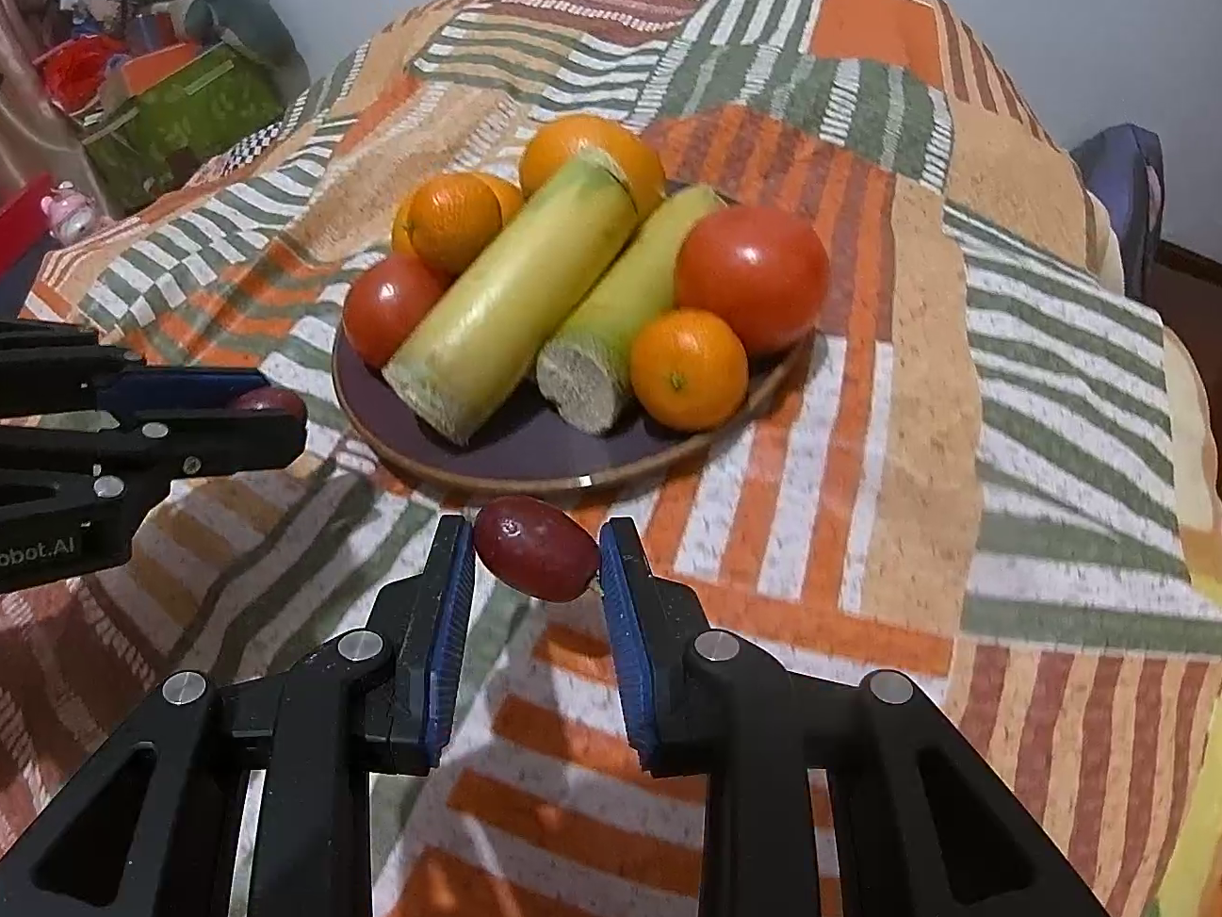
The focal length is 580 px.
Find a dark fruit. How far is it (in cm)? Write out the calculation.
Position in the image: (529, 543)
Opposite edges: (483, 509), (586, 586)
Apparent size = √((586 − 483)² + (586 − 509)²) = 129 px
Actual size ≈ 2.7 cm
Depth = focal length × actual size ÷ apparent size = 580 × 2.7 ÷ 129 = 12.1 cm
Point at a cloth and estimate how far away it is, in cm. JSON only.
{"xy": [979, 500], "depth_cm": 13.0}
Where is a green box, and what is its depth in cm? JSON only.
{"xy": [147, 147], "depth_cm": 115.4}
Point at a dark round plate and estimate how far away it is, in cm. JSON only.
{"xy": [524, 449], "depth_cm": 18.8}
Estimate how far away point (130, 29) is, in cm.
106.7
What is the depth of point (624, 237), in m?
0.202
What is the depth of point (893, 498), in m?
0.144
